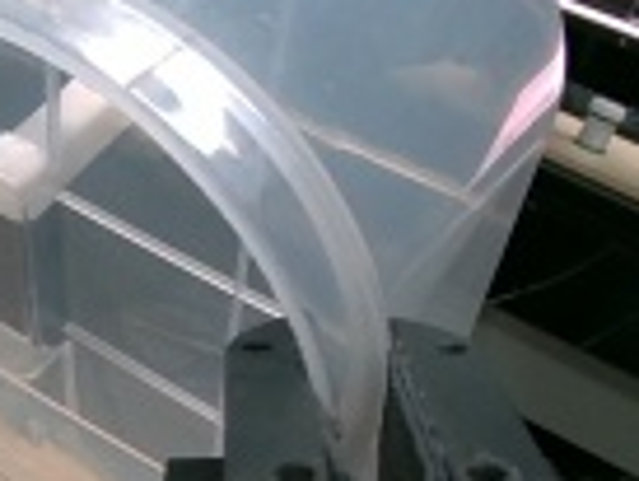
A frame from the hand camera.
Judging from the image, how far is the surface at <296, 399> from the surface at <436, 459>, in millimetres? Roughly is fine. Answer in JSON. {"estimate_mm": 16}
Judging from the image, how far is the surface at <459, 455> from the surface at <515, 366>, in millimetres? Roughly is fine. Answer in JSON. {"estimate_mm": 1621}
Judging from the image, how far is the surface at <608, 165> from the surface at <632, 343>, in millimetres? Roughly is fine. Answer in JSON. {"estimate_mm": 777}
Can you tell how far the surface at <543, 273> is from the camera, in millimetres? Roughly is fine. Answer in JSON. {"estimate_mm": 1845}
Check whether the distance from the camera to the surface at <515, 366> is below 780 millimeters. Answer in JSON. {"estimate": false}
